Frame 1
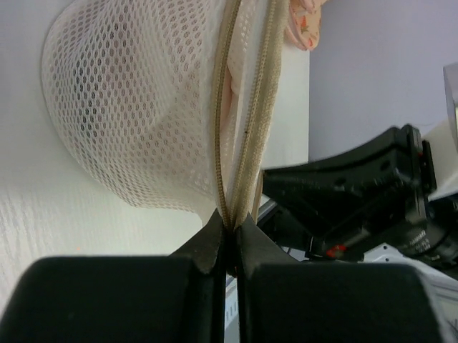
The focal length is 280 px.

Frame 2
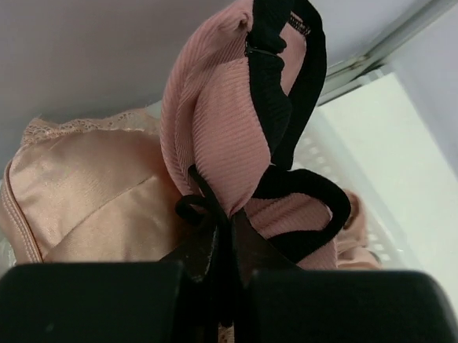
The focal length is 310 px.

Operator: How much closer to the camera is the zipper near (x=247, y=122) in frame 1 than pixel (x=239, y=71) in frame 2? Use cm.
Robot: 3.0 centimetres
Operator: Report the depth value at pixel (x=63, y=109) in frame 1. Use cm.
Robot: Approximately 17.7 centimetres
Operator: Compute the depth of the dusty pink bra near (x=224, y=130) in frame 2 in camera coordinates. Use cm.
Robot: Approximately 12.6 centimetres
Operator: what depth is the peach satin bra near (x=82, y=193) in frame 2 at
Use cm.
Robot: Approximately 12.7 centimetres
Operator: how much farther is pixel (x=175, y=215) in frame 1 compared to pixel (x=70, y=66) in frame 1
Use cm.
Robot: Approximately 12.4 centimetres
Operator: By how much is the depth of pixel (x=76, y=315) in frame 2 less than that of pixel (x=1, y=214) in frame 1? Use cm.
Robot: 13.2 centimetres
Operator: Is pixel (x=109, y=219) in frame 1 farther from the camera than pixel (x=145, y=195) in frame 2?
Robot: Yes
